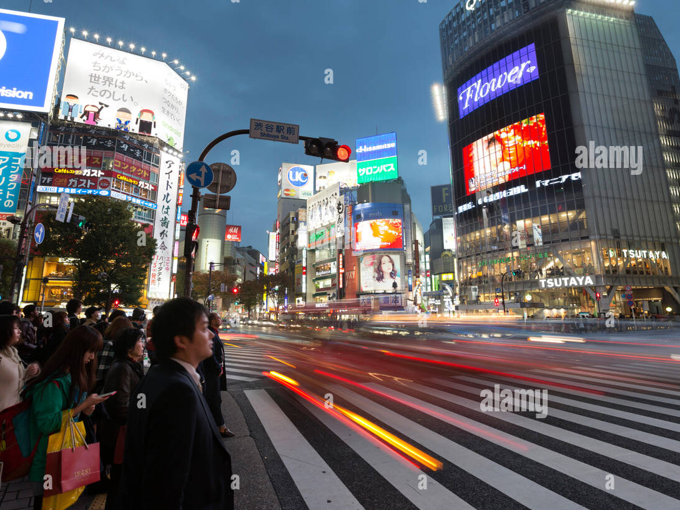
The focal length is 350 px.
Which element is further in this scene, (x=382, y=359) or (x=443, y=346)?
(x=443, y=346)

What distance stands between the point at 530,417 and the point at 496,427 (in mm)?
1039

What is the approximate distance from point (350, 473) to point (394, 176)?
2955 inches

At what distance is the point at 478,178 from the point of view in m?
65.4

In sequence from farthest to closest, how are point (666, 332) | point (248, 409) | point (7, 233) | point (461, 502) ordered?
point (7, 233), point (666, 332), point (248, 409), point (461, 502)

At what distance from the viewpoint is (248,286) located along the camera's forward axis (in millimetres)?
65670

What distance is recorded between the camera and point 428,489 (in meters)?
3.82

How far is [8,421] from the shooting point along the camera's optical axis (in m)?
2.78

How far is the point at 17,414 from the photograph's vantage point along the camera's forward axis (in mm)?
2790

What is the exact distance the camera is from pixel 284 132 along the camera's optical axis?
8752mm

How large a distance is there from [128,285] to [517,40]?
7070 cm

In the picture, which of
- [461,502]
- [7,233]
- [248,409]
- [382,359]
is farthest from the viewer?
[7,233]

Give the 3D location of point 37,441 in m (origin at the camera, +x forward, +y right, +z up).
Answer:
(2.82, -2.55, -1.57)

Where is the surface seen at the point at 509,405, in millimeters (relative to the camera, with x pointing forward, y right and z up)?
(7126, 3419, -3066)

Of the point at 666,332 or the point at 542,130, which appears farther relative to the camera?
the point at 542,130

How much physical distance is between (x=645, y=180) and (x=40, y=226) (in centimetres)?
7171

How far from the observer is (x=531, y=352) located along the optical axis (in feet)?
51.6

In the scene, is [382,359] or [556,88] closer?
[382,359]

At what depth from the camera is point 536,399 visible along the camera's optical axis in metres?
7.64

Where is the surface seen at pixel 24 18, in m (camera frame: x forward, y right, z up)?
(40.19, -36.12, 26.98)

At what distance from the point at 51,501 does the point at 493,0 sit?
86.0 m

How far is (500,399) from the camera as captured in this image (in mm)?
7558

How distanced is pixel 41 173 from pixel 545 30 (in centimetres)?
7860
